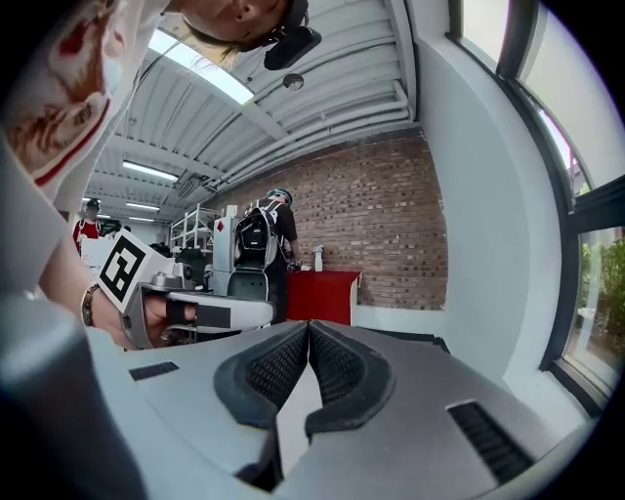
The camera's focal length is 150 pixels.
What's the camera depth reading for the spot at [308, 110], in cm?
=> 159 centimetres
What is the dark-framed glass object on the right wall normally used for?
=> letting in daylight
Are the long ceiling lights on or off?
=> on
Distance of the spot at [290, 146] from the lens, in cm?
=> 189 centimetres
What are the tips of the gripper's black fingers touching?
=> The tips of the two black fingers are touching each other.
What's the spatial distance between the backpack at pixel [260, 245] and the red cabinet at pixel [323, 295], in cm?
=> 65 centimetres
